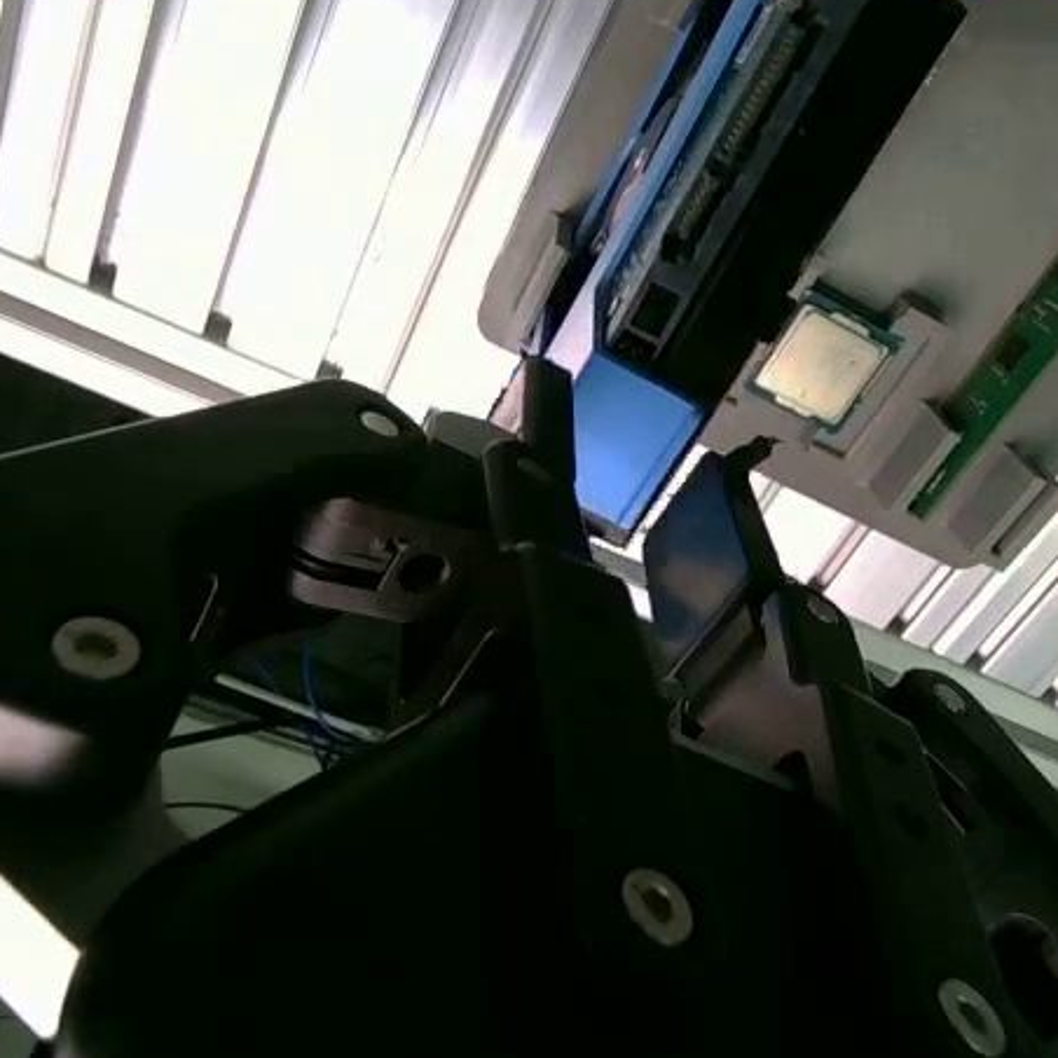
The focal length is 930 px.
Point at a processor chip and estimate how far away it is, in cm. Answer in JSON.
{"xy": [827, 359], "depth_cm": 29.2}
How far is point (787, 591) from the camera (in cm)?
12.3
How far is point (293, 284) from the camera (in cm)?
30.4
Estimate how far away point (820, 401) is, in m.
0.299
